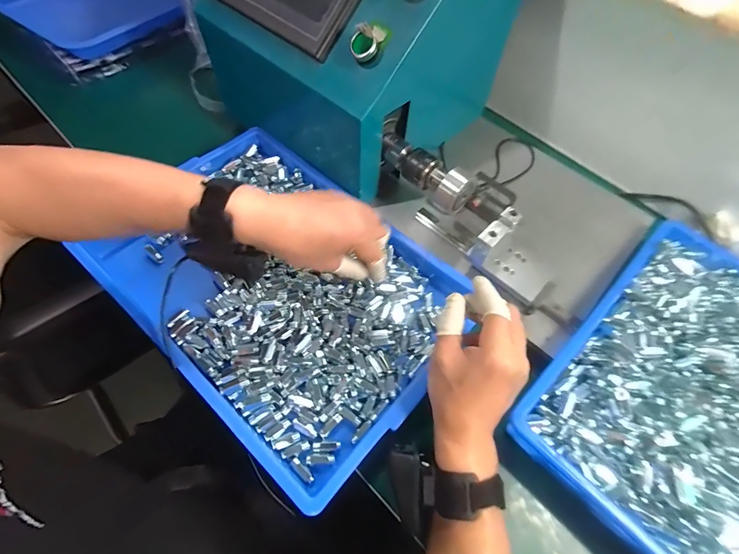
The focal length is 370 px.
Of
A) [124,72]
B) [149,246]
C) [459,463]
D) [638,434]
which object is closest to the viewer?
[459,463]

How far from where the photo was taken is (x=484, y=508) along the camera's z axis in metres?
0.292

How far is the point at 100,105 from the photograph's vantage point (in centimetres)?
72.3

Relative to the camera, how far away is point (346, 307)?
0.452 m

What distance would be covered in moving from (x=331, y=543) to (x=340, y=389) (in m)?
0.255

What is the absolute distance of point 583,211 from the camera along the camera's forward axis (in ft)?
1.741

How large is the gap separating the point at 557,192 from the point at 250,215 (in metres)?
0.448

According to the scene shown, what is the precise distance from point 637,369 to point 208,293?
48.3cm

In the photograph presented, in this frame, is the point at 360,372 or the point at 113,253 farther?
the point at 113,253

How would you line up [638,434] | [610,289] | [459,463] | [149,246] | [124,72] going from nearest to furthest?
[459,463]
[638,434]
[610,289]
[149,246]
[124,72]

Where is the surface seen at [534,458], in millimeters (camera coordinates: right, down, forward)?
(171, 188, 376)

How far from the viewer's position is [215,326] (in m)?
0.431

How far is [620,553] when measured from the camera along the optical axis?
1.119 ft

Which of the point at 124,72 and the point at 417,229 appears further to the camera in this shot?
the point at 124,72

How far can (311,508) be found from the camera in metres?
0.318

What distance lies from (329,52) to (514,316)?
337mm

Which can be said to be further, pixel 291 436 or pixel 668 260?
pixel 668 260

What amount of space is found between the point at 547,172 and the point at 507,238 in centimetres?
18.5

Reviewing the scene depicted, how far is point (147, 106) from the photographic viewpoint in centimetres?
76.1

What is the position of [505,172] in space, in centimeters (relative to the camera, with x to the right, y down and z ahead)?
(20.5, -15.7, 55.7)

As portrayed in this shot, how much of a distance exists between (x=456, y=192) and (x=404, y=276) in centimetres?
12.4

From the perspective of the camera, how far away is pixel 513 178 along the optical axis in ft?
1.815

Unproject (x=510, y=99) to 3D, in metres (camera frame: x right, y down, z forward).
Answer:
(0.228, -0.286, 0.597)
